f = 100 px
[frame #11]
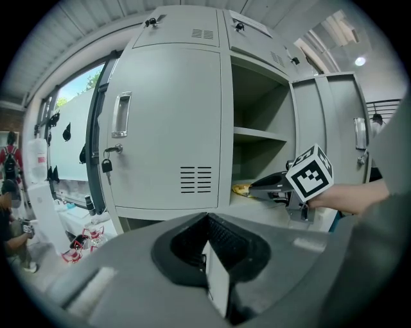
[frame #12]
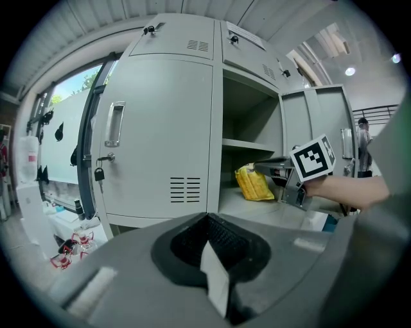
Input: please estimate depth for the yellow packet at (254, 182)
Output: approximately 11.3 inches
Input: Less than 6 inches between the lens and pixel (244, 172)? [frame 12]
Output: nope
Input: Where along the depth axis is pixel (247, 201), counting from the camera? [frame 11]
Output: approximately 9.9 inches
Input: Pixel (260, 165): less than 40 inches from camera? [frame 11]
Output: yep
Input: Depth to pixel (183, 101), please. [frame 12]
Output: approximately 7.7 inches
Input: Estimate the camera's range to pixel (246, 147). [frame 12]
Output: approximately 12.1 inches
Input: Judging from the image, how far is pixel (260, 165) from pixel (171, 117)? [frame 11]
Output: approximately 18.4 inches
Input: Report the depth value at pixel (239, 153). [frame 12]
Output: approximately 23.5 inches
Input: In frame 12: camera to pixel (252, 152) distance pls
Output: approximately 18.7 inches
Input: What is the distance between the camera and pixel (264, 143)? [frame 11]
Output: approximately 17.0 inches
